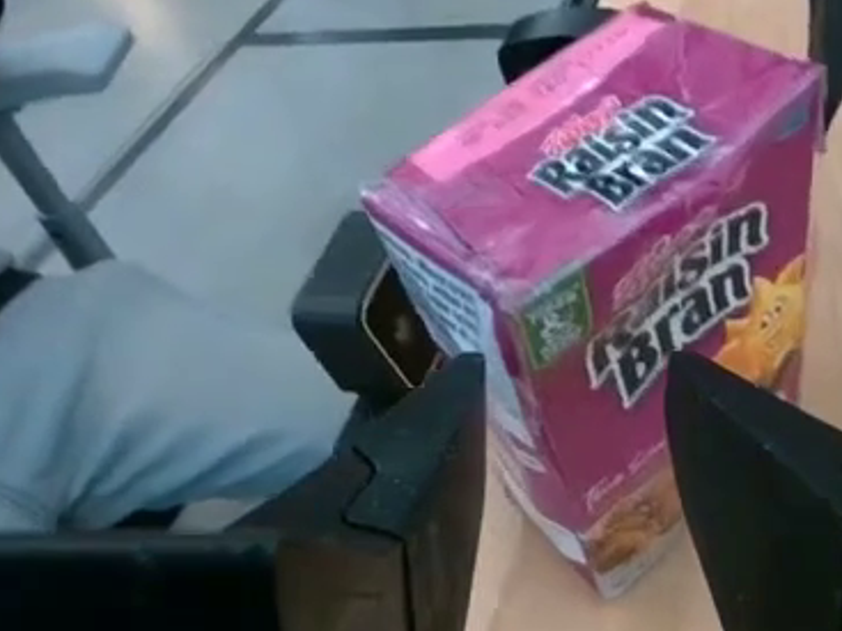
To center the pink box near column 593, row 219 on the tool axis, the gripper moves 0.4 cm right and 1.9 cm up.
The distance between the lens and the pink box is 11.9 cm.
